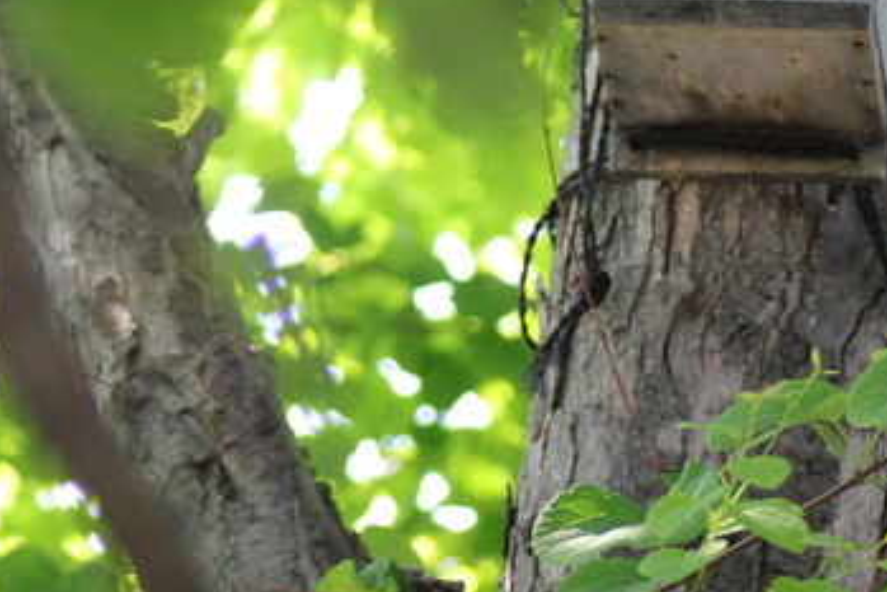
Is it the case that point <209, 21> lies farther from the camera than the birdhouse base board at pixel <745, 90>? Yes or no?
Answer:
no
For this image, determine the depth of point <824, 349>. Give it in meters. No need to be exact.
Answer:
I'd estimate 1.62 m.
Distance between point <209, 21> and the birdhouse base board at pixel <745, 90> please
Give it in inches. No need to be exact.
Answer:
About 28 in.
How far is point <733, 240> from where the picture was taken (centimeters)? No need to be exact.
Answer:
It's about 165 cm away.
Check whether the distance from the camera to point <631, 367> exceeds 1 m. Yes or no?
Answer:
yes
